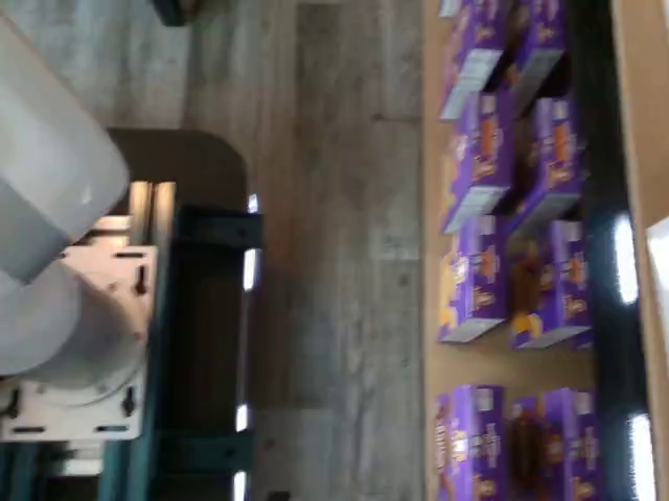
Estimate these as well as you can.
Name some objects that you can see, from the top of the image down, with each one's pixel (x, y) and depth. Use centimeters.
1. purple box: [541, 34], 91.6 cm
2. purple box: [476, 43], 90.5 cm
3. purple box: [480, 153], 85.3 cm
4. purple box: [554, 183], 85.0 cm
5. purple box: [473, 292], 80.0 cm
6. purple box: [550, 308], 83.6 cm
7. purple box: [441, 418], 89.3 cm
8. purple box: [572, 462], 74.5 cm
9. purple box: [478, 469], 73.6 cm

